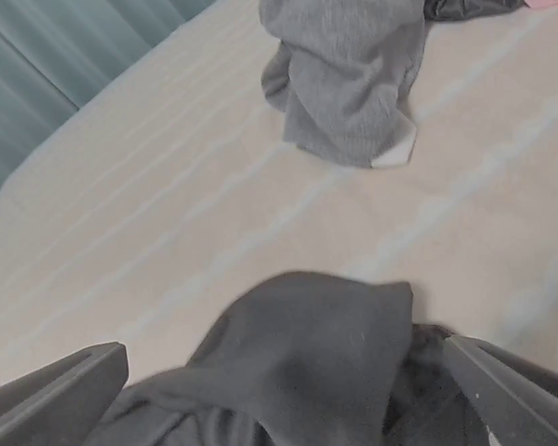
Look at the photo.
Distance of the point at column 492, row 28 from camera < 10 cm? Return a boolean.
Answer: false
distance camera the point at column 349, row 67
Answer: 21.5 cm, roughly.
Estimate depth: the point at column 427, row 138.
Answer: The depth is 23.1 cm.
What's the camera's distance to the point at column 124, row 135?
Answer: 57.3 cm from the camera.
Hey, which is nearer the camera, the point at column 261, row 438 or the point at column 450, row 185?
Answer: Pretty sure it's the point at column 261, row 438.
I'd like to know the distance between the point at column 261, row 438 and the point at column 124, row 135.
Answer: Around 54.8 cm, point to point.
